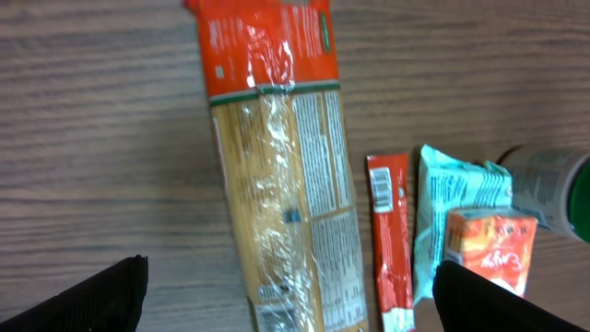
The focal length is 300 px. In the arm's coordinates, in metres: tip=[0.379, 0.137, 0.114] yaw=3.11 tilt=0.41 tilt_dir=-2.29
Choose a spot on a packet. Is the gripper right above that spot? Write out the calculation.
Packet: pixel (388, 166)
Where the gripper would land: (252, 205)
Error right in the picture ≈ 0.104 m
Error up in the picture ≈ 0.019 m
Picture right, in the arm's axes = (cos(yaw), sin(yaw)) = (cos(3.11), sin(3.11)) = (-1.000, 0.032)
Picture up, in the arm's axes = (-sin(yaw), cos(yaw)) = (-0.032, -1.000)
Move = error right × picture right + error up × picture up = 0.104 × (-1.000, 0.032) + 0.019 × (-0.032, -1.000) = (-0.105, -0.016) m
Target = tip + move = (0.379, 0.137) + (-0.105, -0.016) = (0.274, 0.121) m
Distance to move = √((-0.105)² + (-0.016)²) = 0.106 m
Lined up (within 0.02 m)? 0.106 ≥ 0.02, so no
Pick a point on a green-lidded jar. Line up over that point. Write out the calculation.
Green-lidded jar: pixel (549, 170)
Where the gripper would land: (252, 205)
Error right in the picture ≈ 0.212 m
Error up in the picture ≈ 0.018 m
Picture right, in the arm's axes = (cos(yaw), sin(yaw)) = (cos(3.11), sin(3.11)) = (-1.000, 0.032)
Picture up, in the arm's axes = (-sin(yaw), cos(yaw)) = (-0.032, -1.000)
Move = error right × picture right + error up × picture up = 0.212 × (-1.000, 0.032) + 0.018 × (-0.032, -1.000) = (-0.213, -0.011) m
Target = tip + move = (0.379, 0.137) + (-0.213, -0.011) = (0.166, 0.126) m
Distance to move = √((-0.213)² + (-0.011)²) = 0.213 m
Lined up before the move (within 0.02 m)? 0.213 ≥ 0.02, so no
